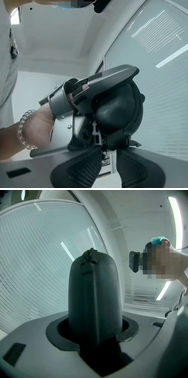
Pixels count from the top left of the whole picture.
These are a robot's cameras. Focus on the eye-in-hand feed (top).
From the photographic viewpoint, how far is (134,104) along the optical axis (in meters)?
0.110

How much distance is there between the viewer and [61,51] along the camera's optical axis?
254.2 centimetres

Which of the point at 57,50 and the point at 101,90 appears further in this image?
the point at 57,50

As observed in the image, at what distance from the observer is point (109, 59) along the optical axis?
1177 millimetres

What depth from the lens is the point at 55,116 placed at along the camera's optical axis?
0.402 feet

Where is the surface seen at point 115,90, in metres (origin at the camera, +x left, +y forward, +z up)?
(-0.032, 0.122, 0.005)

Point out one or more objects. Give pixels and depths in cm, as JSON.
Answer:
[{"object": "case", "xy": [121, 104], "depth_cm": 11.0}]

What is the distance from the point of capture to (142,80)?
1.902ft

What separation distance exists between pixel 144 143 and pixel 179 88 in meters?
0.434

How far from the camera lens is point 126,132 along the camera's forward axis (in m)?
0.098

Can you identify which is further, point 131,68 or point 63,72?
point 63,72

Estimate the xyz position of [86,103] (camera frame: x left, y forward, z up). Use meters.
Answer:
(0.012, 0.128, -0.014)

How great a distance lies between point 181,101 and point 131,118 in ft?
1.449

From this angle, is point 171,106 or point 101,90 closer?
point 101,90

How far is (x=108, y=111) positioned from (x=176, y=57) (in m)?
0.563

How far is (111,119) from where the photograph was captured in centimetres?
10.7

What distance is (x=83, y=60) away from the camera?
2672mm

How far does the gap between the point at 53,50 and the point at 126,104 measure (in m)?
3.066
